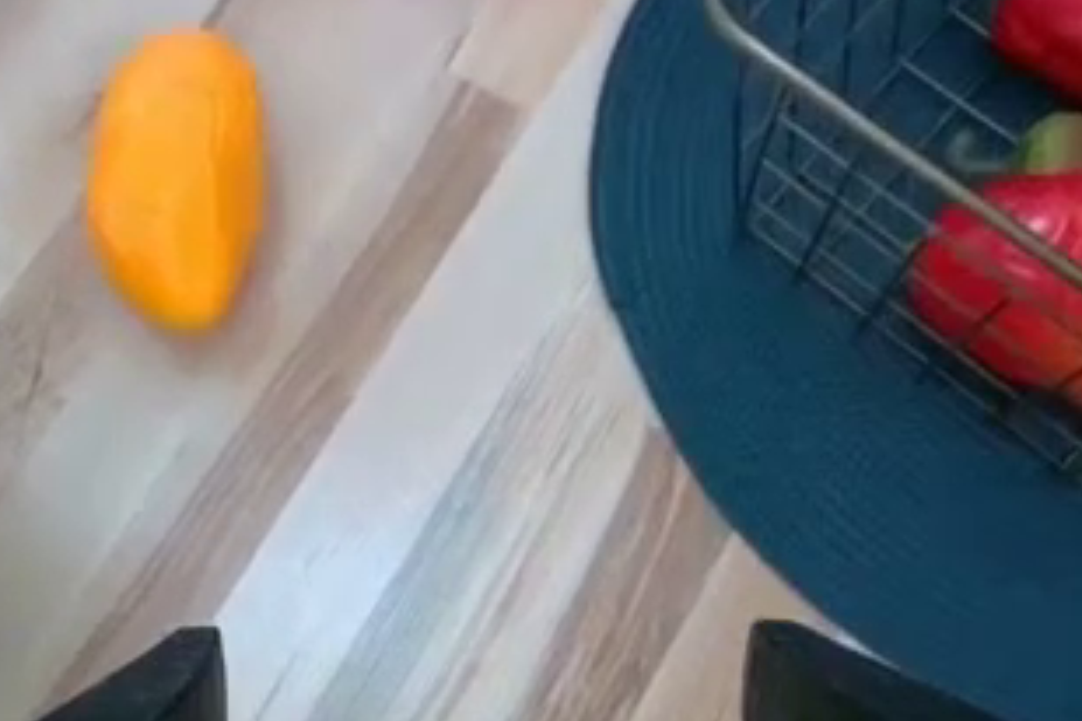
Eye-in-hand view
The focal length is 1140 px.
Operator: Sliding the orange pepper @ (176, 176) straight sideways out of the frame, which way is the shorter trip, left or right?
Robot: left
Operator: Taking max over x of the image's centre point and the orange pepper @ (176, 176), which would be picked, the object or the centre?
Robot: the centre
